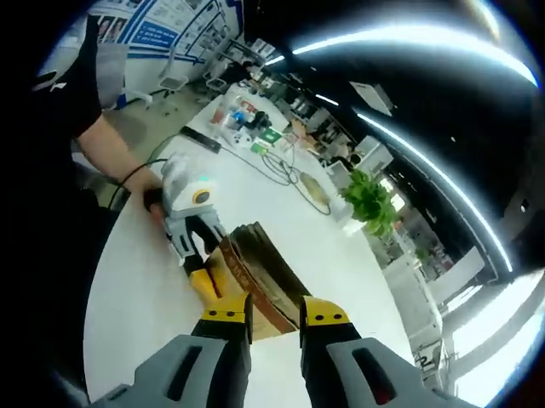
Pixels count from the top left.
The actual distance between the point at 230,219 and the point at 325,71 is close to 5.1 metres.
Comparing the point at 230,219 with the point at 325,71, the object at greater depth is the point at 325,71.
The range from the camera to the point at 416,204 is 4.3 metres.
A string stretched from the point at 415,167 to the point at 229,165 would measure 5.0 metres.
